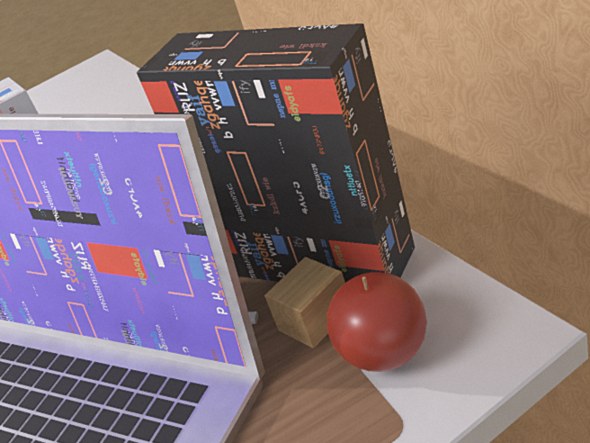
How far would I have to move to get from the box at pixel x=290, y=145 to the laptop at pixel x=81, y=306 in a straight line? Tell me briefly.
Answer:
Looks like 21.9 centimetres.
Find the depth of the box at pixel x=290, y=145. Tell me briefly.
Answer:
54.1 centimetres or so.
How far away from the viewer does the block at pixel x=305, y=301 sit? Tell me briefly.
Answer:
Looks like 56.5 centimetres.
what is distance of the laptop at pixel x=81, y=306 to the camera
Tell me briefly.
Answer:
About 61.3 centimetres.
